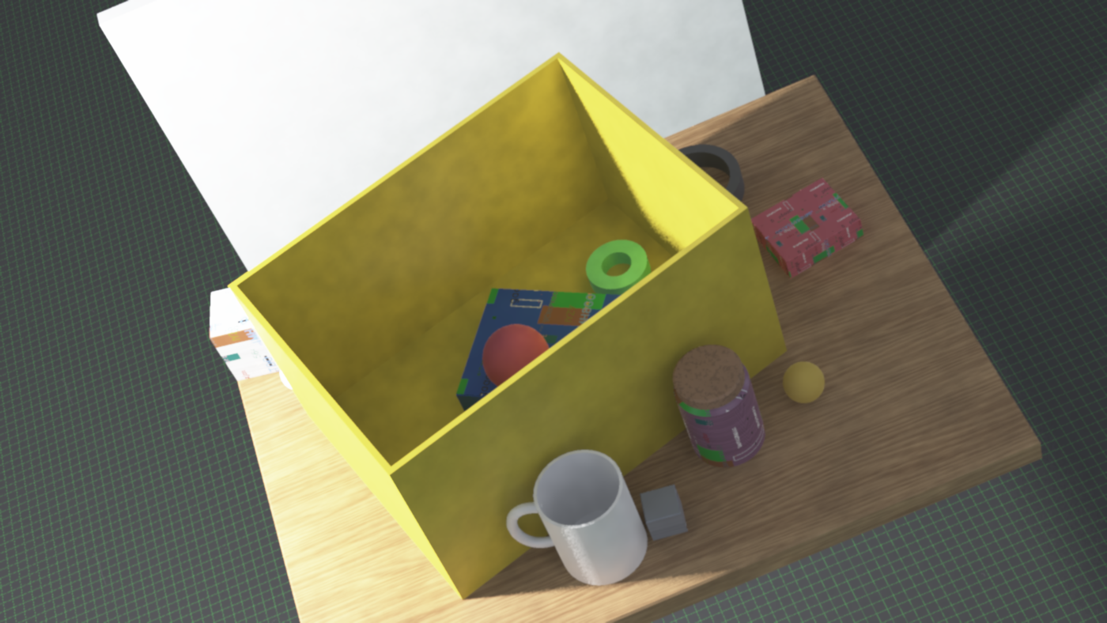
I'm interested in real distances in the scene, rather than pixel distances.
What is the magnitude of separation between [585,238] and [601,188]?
0.057 meters

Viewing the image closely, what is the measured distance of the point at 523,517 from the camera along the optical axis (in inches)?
71.43

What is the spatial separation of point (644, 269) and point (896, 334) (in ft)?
0.881

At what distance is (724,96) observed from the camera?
2.590 meters

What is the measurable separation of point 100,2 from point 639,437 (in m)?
2.530

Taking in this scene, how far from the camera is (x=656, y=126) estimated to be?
8.501ft

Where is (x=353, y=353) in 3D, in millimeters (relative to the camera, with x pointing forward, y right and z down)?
(1996, -205, 43)

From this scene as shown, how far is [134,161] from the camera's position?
3710 millimetres

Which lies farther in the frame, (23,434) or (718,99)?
(23,434)

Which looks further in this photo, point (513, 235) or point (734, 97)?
point (734, 97)

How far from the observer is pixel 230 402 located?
3.281m

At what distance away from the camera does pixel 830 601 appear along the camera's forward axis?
2.766 m

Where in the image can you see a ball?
(511,351)

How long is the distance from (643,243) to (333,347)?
342mm

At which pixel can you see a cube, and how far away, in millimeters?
[663,512], 1795 millimeters

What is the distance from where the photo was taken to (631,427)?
6.013ft

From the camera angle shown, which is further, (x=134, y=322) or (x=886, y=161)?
(x=134, y=322)

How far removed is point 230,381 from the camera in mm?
3309

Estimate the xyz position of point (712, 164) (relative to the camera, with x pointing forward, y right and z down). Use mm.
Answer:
(2078, 169, -158)
